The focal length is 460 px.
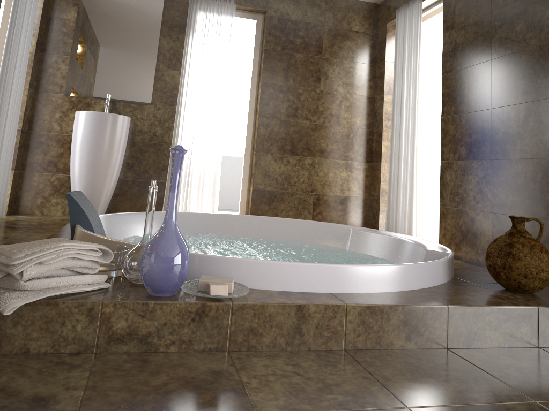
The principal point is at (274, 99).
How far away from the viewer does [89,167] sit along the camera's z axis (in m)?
3.79

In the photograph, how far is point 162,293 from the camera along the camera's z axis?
125 cm

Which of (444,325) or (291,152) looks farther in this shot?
(291,152)

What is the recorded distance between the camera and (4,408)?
0.86 metres

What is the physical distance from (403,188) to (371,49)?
5.42 ft

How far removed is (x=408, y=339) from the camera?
1.37 metres

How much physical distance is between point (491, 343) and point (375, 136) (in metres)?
3.52

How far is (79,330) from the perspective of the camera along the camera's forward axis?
3.77ft

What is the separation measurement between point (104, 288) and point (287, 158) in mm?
3433

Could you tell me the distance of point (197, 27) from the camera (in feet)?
15.0

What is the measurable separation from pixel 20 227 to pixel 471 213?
317cm

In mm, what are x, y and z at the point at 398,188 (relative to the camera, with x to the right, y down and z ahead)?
(1128, 819, 4229)

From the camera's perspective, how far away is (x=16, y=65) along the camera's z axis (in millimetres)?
3437

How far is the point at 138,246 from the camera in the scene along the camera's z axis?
55.0 inches

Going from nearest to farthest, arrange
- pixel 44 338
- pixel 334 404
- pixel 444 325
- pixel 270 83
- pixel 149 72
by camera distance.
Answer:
pixel 334 404 → pixel 44 338 → pixel 444 325 → pixel 149 72 → pixel 270 83

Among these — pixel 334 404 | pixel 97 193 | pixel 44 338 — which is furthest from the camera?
pixel 97 193

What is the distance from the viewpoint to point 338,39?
5.01m

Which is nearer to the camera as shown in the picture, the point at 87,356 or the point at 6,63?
the point at 87,356

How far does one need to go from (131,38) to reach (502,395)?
405cm

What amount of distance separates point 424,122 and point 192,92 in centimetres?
236

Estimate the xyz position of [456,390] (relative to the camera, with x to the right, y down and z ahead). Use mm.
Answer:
(432, 693, 1100)

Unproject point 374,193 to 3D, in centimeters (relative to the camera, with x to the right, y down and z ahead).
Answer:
(103, 98, 477)

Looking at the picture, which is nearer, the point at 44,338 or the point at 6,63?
the point at 44,338
